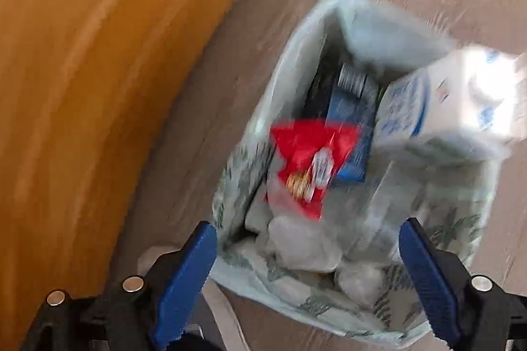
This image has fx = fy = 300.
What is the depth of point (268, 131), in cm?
22.2
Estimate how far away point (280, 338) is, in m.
0.360
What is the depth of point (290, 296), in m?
0.195
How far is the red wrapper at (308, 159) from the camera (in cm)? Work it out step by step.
True span ≈ 5.6 cm
Endpoints: (276, 144), (336, 173)
Span in pixels = √((336 - 276)² + (173 - 144)²) = 67 px
Depth = focal length · true span / span in pixels = 300 · 5.6 / 67 = 25.1 cm
